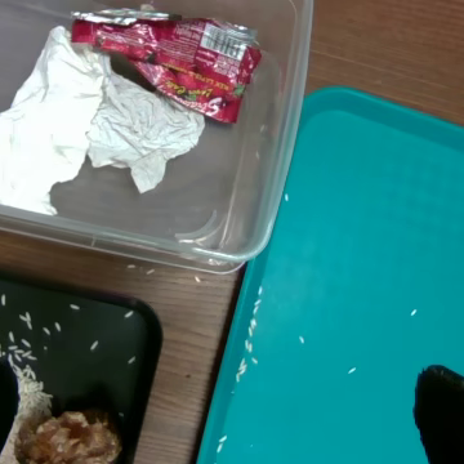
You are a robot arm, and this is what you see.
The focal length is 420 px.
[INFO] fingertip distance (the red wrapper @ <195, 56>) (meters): 0.277
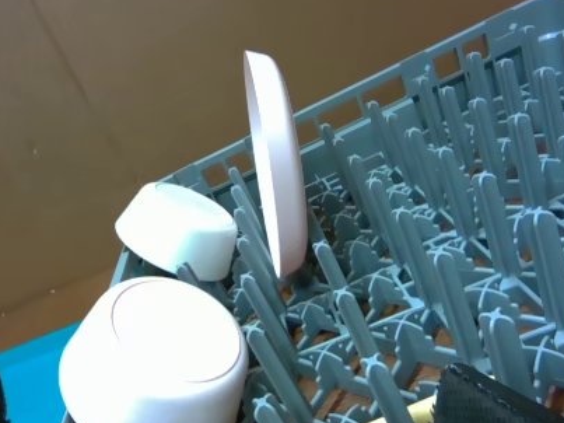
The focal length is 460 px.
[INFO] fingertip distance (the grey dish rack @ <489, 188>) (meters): 0.246
